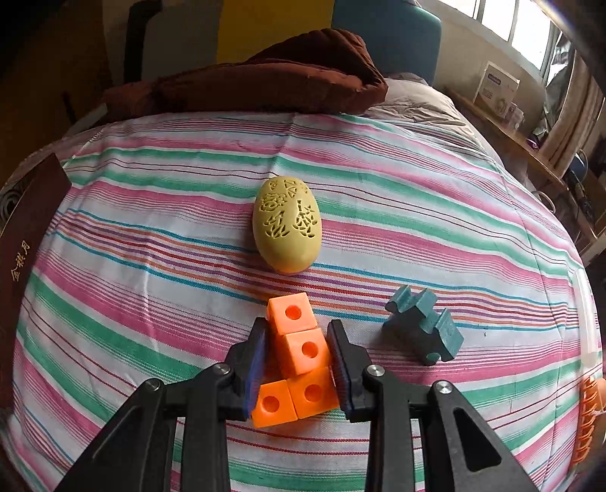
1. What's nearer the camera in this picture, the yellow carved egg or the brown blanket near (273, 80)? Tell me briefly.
The yellow carved egg is nearer the lens.
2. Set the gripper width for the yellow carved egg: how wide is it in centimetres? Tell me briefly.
Best guess: 4.2 centimeters.
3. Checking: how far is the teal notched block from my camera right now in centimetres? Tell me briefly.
It's about 10.5 centimeters away.
